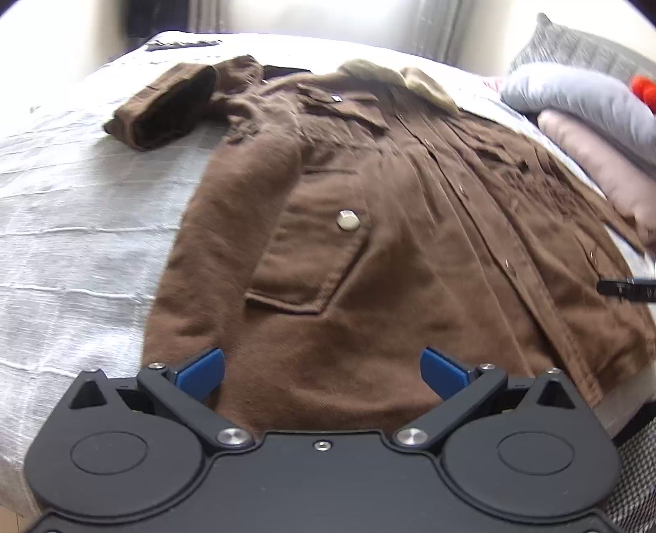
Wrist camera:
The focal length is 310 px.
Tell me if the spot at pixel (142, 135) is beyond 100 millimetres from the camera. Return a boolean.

True

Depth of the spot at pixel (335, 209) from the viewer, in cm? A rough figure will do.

About 23 centimetres

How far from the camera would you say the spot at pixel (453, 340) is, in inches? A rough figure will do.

About 7 inches

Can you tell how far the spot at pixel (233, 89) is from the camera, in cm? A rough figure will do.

About 37 centimetres

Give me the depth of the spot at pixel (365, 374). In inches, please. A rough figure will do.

About 6 inches

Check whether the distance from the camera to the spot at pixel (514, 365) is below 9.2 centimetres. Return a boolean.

False

